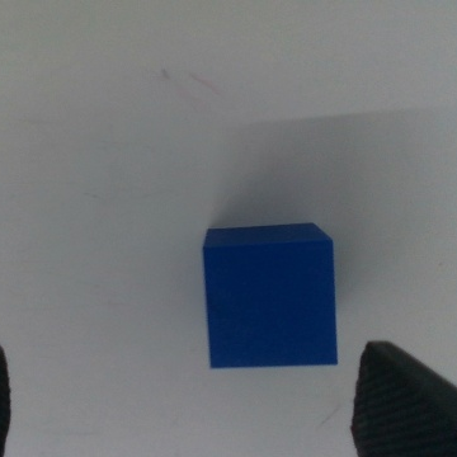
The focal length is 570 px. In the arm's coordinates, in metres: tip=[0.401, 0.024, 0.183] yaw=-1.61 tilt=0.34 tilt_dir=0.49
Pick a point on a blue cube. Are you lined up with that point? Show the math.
Blue cube: at (268, 262)
Going straight down, the gripper lands at: (216, 292)
Offset right in the image ~ 0.020 m
Offset up in the image ~ 0.013 m
Image right, in the arm's axes = (cos(yaw), sin(yaw)) = (cos(-1.61), sin(-1.61)) = (-0.039, -0.999)
Image up, in the arm's axes = (-sin(yaw), cos(yaw)) = (0.999, -0.039)
Move = offset right * image right + offset up * image up = 0.020 * (-0.039, -0.999) + 0.013 * (0.999, -0.039) = (0.012, -0.020) m
Goal = tip + move = (0.401, 0.024) + (0.012, -0.020) = (0.413, 0.004) m
Distance to move = sqrt(0.012**2 + (-0.020)**2) = 0.023 m
Lined up (within 0.02 m)? 0.023 >= 0.02, so no
